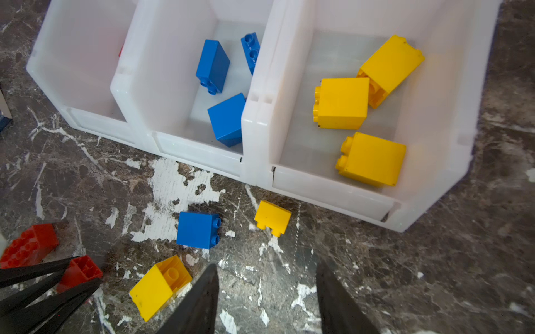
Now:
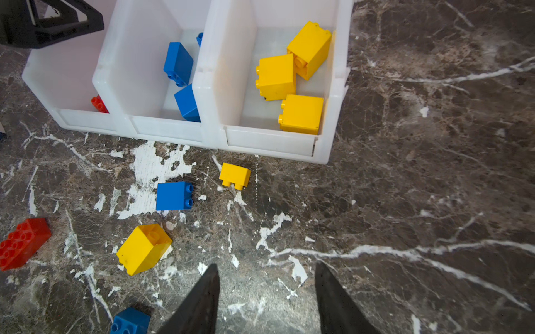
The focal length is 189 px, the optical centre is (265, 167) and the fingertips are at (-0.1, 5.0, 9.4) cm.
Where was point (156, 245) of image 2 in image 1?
[174, 289]
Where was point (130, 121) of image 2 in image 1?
[152, 138]
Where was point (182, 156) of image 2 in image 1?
[210, 179]
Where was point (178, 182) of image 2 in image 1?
[205, 214]
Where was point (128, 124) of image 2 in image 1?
[150, 140]
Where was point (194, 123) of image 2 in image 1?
[233, 153]
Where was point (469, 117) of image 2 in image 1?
out of view
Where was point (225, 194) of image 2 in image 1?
[257, 235]
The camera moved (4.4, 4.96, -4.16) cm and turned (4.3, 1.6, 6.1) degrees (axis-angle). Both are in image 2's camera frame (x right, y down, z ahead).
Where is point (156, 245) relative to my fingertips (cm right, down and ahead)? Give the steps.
Match in image 1: (174, 289)
Lens distortion: small
Corrected for the turn = (174, 289) rotated by (-4.3, -1.6, -6.1) degrees = (177, 322)
Disparity in y = 322 - 245 = 77 px
Pixels from centre = 322 - 167 = 155 px
Depth = (focal length * move down - pixels from centre * move ahead) / disparity = (189 * 4.96 - 155 * (-4.16)) / 77 = (937.44 - (-644.8)) / 77 = 1582.24 / 77 = 20.5 cm
Right of the camera: about -11.9 cm
Down from the camera: about 8.0 cm
From the fingertips = (right, down, depth) - fingertips = (-11.9, 8.0, 20.5) - (-0.1, 5.0, 9.4) = (-11.8, 3.0, 11.1) cm
Would closing now pinch that exact spot? no
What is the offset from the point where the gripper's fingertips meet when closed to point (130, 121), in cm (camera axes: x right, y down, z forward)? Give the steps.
Match in image 1: (152, 138)
Lens distortion: small
Corrected for the turn = (152, 138) rotated by (-4.3, -1.6, -6.1) degrees = (144, 165)
Disparity in y = 165 - 121 = 44 px
Pixels from centre = 165 - 167 = -2 px
Depth = (focal length * move down - pixels from centre * move ahead) / disparity = (189 * 4.96 - (-2) * (-4.16)) / 44 = (937.44 - 8.32) / 44 = 929.12 / 44 = 21.1 cm
Right of the camera: about -15.2 cm
Down from the camera: about -4.8 cm
From the fingertips = (right, down, depth) - fingertips = (-15.2, -4.8, 21.1) - (-0.1, 5.0, 9.4) = (-15.1, -9.8, 11.7) cm
Would closing now pinch that exact spot? no
